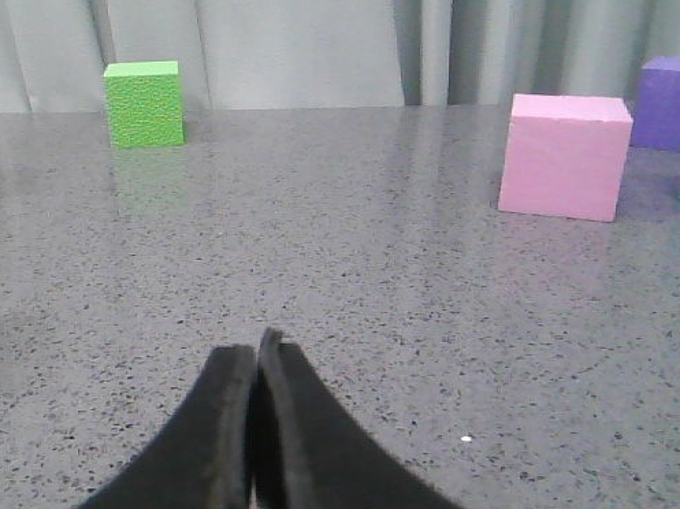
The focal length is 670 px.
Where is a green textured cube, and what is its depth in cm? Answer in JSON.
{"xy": [145, 107], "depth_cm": 55.3}
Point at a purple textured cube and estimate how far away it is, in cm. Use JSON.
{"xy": [661, 114], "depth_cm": 50.8}
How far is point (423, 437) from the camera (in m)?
0.230
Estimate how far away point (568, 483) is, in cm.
20.9
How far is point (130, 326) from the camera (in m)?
0.302
